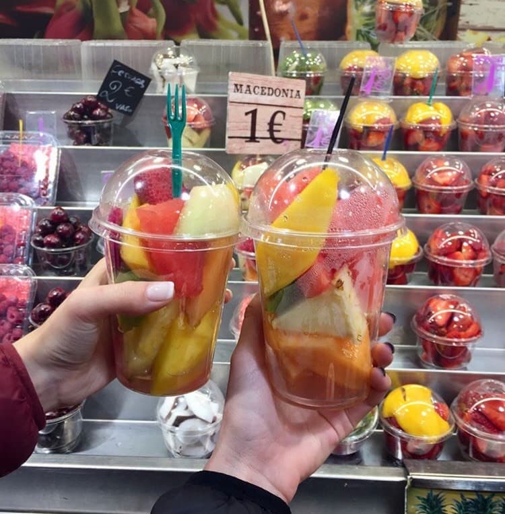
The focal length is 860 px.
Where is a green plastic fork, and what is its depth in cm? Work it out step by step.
Location: (176, 137)
Edge pixels: (176, 84), (177, 197)
Size in pixels = √((177 - 176)² + (197 - 84)²) = 113 px
Physical size ≈ 7.4 cm
Depth = focal length × physical size / size in pixels = 860 × 7.4 / 113 = 56.3 cm
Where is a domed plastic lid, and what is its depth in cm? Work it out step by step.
Location: (323, 201)
Edge pixels: (249, 201), (397, 201)
Size in pixels = 397 - 249 = 148 px
Physical size ≈ 9.8 cm
Depth = focal length × physical size / size in pixels = 860 × 9.8 / 148 = 56.9 cm
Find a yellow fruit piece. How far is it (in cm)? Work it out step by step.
Location: (299, 221)
Edge pixels: (264, 294), (334, 169)
Size in pixels = √((334 - 264)² + (294 - 169)²) = 143 px
Physical size ≈ 9.3 cm
Depth = focal length × physical size / size in pixels = 860 × 9.3 / 143 = 55.9 cm
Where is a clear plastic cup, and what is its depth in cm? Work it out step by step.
Location: (321, 271)
Edge pixels: (319, 406), (325, 151)
Size in pixels = √((325 - 319)² + (406 - 151)²) = 255 px
Physical size ≈ 17.0 cm
Depth = focal length × physical size / size in pixels = 860 × 17.0 / 255 = 57.3 cm
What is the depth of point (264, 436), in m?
0.646
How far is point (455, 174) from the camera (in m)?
1.058
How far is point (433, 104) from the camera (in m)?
1.121
